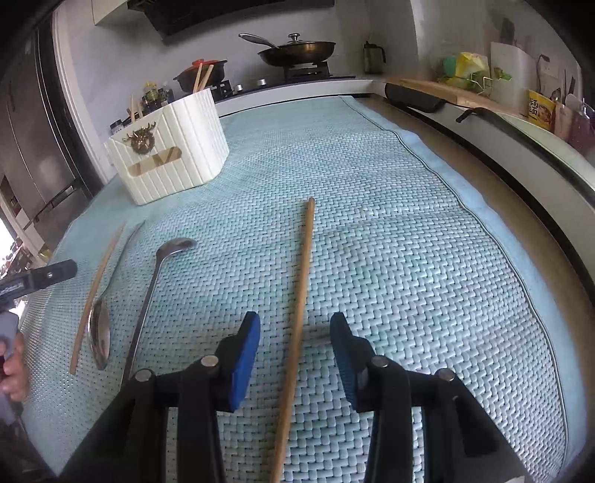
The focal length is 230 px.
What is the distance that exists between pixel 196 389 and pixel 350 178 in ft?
0.762

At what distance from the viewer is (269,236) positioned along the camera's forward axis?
190 millimetres

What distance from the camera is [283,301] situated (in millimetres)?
144

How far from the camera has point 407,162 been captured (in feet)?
0.789

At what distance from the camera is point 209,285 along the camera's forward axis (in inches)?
6.42

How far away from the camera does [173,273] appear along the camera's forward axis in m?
0.179

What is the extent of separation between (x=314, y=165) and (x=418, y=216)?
0.475 feet

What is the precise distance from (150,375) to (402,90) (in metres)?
0.608

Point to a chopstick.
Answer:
(93, 293)

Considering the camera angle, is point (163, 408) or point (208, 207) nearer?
point (163, 408)

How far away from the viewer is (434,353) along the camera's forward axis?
0.102 metres

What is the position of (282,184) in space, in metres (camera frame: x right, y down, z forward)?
(-0.012, -0.078, 0.240)

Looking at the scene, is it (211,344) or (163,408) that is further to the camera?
(211,344)

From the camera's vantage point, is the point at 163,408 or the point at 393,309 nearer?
the point at 163,408

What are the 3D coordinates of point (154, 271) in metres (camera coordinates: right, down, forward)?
(-0.123, 0.013, 0.175)

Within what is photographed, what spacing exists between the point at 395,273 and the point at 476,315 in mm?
65

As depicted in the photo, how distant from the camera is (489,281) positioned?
0.392 ft

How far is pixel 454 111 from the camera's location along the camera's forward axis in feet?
0.790
